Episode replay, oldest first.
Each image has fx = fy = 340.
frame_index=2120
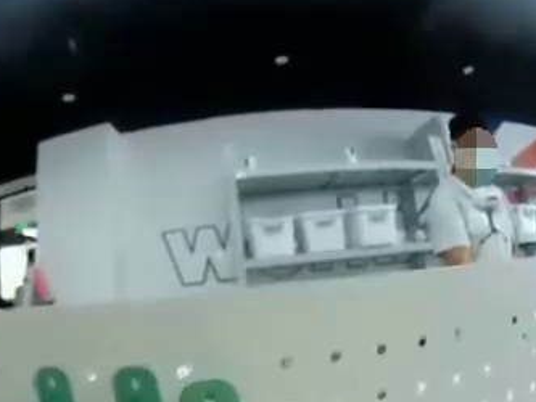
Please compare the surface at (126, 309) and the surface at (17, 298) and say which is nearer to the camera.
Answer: the surface at (126, 309)
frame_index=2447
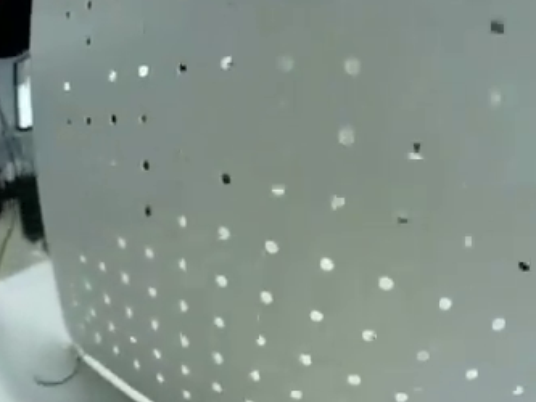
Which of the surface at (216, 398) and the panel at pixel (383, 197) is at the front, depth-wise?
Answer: the panel at pixel (383, 197)
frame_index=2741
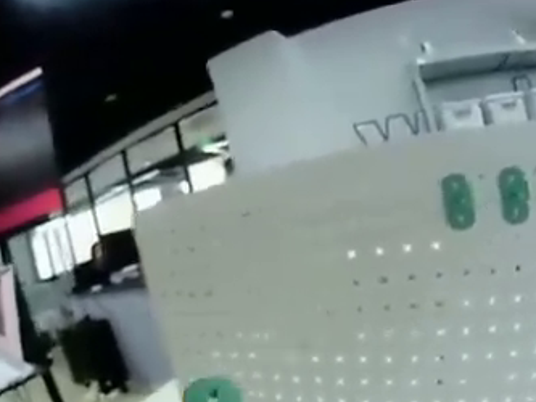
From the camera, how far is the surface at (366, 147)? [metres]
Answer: 0.29 m
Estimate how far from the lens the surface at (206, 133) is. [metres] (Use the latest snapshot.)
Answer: 3.96 m
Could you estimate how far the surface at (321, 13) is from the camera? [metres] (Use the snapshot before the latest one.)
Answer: 0.12 m
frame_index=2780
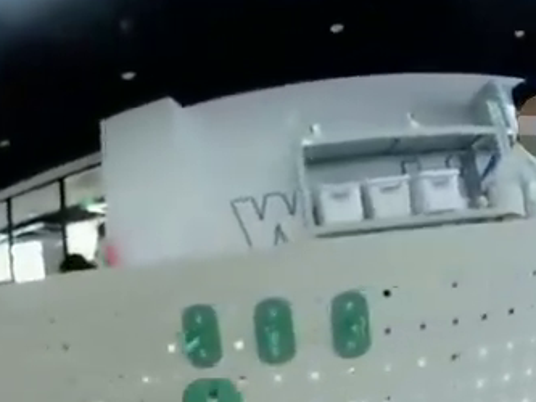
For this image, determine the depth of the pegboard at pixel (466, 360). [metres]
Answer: 0.20 m
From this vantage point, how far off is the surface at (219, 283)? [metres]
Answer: 0.23 m
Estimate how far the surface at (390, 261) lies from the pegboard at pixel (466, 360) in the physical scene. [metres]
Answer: 0.10 m
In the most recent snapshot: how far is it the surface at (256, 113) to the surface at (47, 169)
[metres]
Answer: 2.68 m
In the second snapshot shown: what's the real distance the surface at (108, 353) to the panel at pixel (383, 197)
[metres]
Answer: 0.26 m
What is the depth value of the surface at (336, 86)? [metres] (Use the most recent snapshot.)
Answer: 2.84 m
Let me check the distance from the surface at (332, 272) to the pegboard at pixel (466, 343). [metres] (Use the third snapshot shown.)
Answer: 0.14 m
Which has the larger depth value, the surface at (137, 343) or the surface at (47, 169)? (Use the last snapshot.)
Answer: the surface at (47, 169)
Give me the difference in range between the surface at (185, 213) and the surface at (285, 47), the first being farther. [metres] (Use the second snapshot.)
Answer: 0.04 m
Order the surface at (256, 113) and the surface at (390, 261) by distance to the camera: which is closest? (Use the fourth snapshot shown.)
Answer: the surface at (390, 261)
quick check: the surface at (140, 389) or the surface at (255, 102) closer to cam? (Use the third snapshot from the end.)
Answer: the surface at (255, 102)
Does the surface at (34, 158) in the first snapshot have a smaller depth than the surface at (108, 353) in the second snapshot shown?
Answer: no
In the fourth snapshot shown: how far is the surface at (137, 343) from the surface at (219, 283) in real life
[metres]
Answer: 0.08 m
